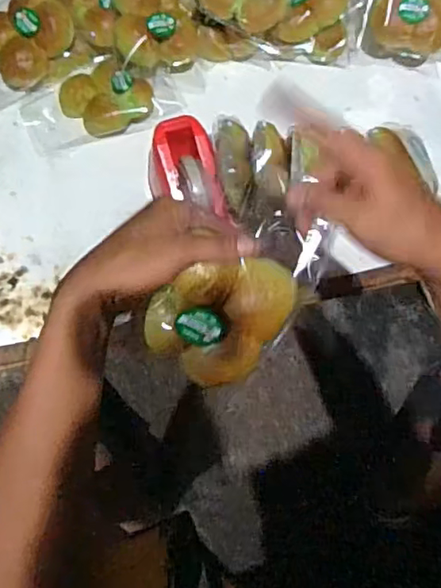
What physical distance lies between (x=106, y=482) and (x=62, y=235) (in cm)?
40.9

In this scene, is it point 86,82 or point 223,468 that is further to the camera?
point 223,468

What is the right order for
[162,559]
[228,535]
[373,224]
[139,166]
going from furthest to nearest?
[228,535], [139,166], [162,559], [373,224]

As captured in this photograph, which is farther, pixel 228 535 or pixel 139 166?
pixel 228 535

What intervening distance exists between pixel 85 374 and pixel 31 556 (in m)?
0.118

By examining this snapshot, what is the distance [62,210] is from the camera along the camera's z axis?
70.9cm

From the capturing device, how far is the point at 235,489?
0.886 metres

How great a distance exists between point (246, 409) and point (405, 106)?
0.502m

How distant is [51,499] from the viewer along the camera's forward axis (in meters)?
0.383

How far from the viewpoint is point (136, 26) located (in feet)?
2.261

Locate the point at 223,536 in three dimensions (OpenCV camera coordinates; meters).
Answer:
(0.004, 0.361, 0.869)

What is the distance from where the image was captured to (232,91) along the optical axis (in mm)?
771

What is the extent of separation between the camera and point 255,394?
92.0cm

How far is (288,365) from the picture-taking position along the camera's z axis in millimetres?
938

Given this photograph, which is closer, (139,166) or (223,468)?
(139,166)

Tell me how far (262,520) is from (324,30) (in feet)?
2.322

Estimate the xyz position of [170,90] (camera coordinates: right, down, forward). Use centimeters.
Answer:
(-6.7, -27.1, 75.6)

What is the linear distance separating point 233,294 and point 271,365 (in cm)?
50.3

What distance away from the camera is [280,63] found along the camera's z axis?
77.9 cm

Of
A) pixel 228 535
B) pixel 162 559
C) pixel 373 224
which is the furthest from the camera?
pixel 228 535

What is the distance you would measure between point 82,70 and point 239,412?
54.8 cm

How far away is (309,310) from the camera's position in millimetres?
950

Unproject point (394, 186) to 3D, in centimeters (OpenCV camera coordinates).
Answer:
(11.7, -7.2, 38.5)
